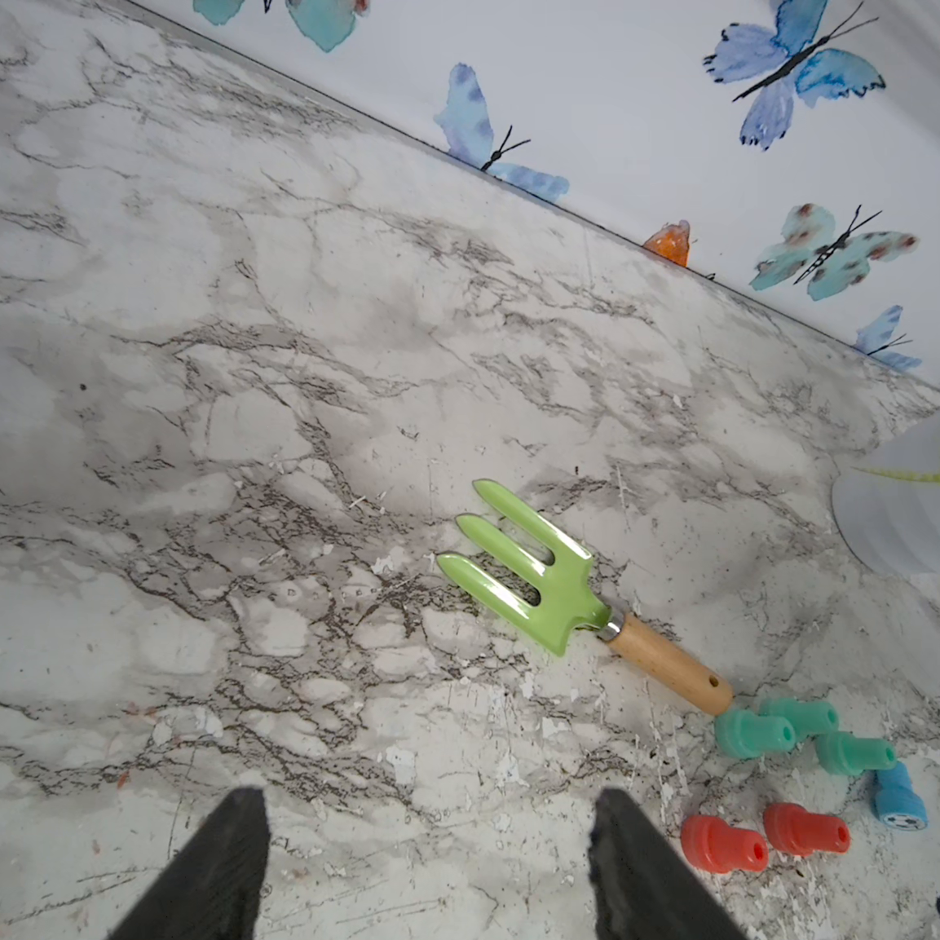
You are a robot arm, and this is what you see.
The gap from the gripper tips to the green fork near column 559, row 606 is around 24 cm.
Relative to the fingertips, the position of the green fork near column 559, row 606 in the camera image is higher.
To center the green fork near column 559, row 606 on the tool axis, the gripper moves 8 cm right and 11 cm down.
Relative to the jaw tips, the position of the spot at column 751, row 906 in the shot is lower.
